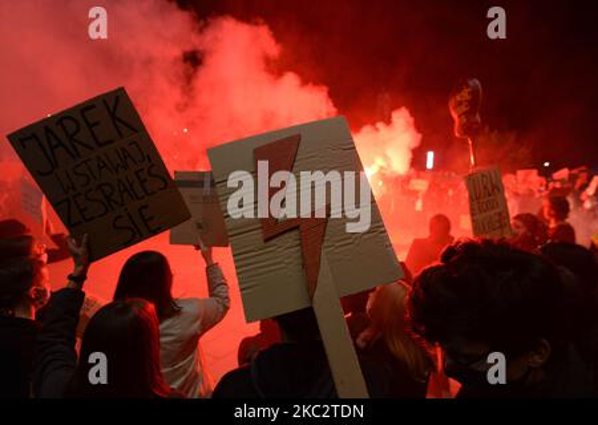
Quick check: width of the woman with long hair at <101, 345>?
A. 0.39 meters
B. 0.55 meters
A

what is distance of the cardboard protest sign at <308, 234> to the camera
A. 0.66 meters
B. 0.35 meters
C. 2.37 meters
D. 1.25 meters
D

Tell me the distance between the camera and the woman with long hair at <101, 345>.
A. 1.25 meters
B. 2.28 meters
A

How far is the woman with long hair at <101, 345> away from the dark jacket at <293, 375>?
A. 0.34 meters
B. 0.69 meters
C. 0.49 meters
C

